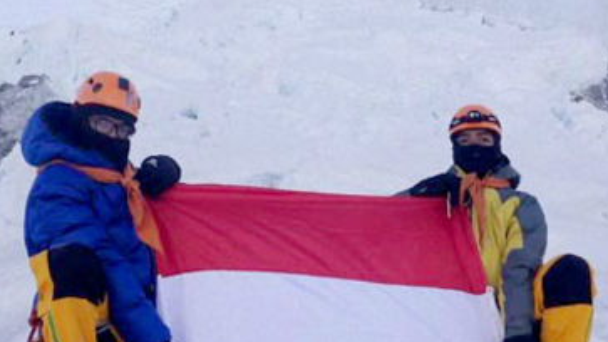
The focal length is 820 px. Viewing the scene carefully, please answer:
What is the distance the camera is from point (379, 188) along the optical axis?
32.8ft

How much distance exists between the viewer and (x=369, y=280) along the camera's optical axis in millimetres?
3592

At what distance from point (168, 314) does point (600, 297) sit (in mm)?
3791

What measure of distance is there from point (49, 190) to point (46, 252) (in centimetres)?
24

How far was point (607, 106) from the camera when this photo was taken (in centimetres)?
1843

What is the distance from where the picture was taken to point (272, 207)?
369 centimetres

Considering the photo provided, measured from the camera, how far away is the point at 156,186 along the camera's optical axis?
3.43 metres

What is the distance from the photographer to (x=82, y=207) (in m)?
2.98

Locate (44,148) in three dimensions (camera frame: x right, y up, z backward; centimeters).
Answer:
(-97, 9, -306)

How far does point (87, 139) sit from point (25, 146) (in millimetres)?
247

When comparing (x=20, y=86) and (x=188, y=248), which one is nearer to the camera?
(x=188, y=248)

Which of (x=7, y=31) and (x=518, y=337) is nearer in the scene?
(x=518, y=337)

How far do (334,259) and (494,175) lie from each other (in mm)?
783

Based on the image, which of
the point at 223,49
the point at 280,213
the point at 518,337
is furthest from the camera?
the point at 223,49

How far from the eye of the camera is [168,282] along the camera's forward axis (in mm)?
3398

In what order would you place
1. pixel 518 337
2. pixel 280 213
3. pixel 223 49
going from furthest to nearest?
pixel 223 49 > pixel 280 213 > pixel 518 337

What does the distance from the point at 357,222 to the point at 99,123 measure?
1.24 metres

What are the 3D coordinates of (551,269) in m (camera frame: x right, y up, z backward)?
(0.92, -0.36, -3.08)

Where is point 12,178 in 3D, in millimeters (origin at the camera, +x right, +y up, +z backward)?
(-4105, -99, -11560)

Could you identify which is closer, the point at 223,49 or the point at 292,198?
the point at 292,198

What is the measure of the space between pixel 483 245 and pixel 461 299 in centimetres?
26

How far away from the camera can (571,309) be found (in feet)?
9.75

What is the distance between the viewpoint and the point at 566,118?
16.7 m
